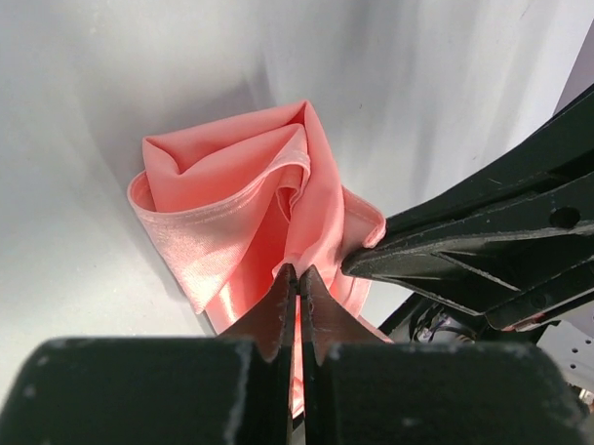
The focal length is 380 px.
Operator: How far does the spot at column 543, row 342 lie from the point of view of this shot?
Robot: 46.3 cm.
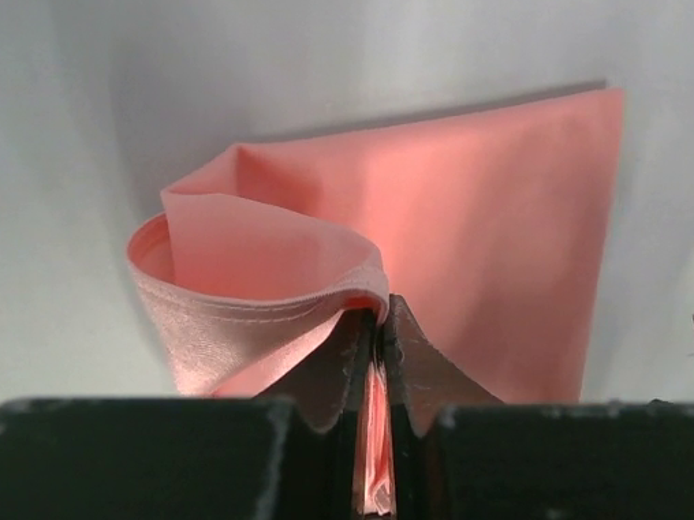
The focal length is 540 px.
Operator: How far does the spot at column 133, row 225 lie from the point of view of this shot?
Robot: 16.0 cm.
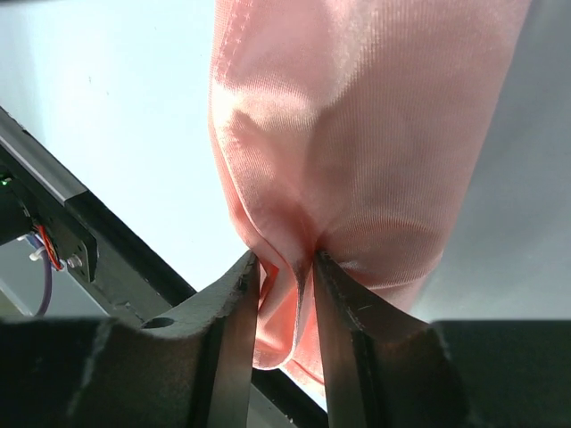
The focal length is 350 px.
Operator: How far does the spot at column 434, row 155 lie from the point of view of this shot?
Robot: 10.9 cm.
